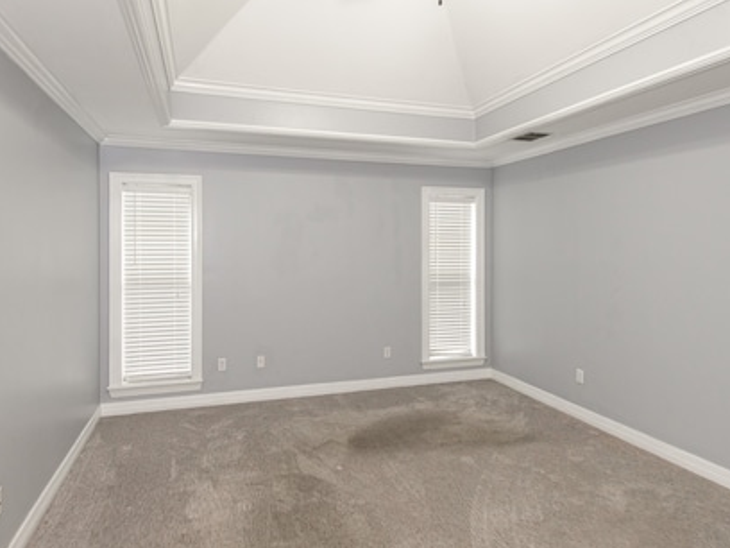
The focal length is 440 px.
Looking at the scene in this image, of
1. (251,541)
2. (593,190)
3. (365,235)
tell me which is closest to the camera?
(251,541)

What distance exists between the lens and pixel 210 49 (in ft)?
10.3

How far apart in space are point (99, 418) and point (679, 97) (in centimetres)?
507

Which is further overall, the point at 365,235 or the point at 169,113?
the point at 365,235

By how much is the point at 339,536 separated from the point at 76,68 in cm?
288

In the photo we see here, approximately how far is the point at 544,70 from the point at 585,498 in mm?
2922

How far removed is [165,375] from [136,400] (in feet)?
1.05

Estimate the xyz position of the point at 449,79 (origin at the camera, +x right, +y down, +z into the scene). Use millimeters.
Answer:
(726, -1699, 3847)

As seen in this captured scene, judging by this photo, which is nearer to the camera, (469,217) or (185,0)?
(185,0)

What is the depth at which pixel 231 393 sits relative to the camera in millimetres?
4203

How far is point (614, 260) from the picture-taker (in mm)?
3749

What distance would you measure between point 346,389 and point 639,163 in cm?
327

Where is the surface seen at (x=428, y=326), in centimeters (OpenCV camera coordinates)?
(68, 57, 496)

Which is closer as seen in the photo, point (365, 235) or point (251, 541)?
point (251, 541)

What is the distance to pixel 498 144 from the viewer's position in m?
4.25

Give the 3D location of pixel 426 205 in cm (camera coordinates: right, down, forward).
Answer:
(66, -77, 487)

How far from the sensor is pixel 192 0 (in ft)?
8.38

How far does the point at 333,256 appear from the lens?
4.52m

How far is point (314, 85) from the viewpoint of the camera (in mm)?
3550

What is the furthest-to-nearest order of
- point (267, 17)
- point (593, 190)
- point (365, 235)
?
1. point (365, 235)
2. point (593, 190)
3. point (267, 17)

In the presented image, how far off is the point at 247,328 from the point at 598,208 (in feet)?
10.9

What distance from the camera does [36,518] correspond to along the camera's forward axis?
232cm

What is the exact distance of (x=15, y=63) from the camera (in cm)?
206
